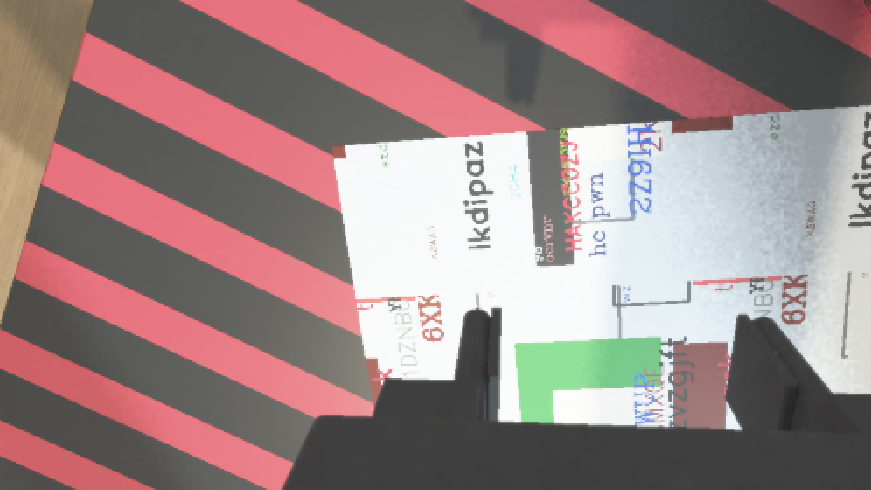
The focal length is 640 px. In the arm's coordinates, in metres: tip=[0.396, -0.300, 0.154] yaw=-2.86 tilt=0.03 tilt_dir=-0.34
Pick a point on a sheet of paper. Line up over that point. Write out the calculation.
Sheet of paper: pixel (674, 258)
Where the gripper would land: (584, 231)
Gap right in the image ≈ 0.032 m
Gap up in the image ≈ -0.008 m
Image right, in the arm's axes = (cos(yaw), sin(yaw)) = (cos(-2.86), sin(-2.86)) = (-0.961, -0.278)
Image up, in the arm's axes = (-sin(yaw), cos(yaw)) = (0.278, -0.961)
Move = gap right × image right + gap up × image up = 0.032 × (-0.961, -0.278) + (-0.008) × (0.278, -0.961) = (-0.033, -0.001) m
New position = tip + move = (0.396, -0.300) + (-0.033, -0.001) = (0.363, -0.301) m
Length of the move = √((-0.033)² + (-0.001)²) = 0.033 m
Lined up before moving (within 0.02 m)? 0.033 ≥ 0.02, so no
